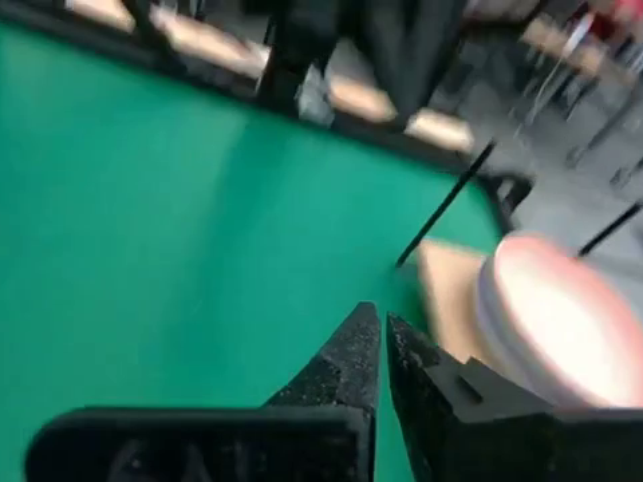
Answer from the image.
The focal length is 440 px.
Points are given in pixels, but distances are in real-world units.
Question: If I drew a straight line from the spot at column 177, row 22 to the spot at column 130, row 90, how long would it be?
Answer: 21.3 centimetres

Question: The spot at column 40, row 240 or the spot at column 130, row 90: which one is nearer the camera?
Answer: the spot at column 40, row 240

Question: Between the spot at column 527, row 296 and the spot at column 111, row 74, which is further from where the shot was taken?
Answer: the spot at column 111, row 74

Question: From where this photo was taken, how far away is the spot at column 177, row 22?
Answer: 65.3 centimetres

Question: What is the distance between the camera and the spot at column 119, row 102?
Answer: 48.5 centimetres

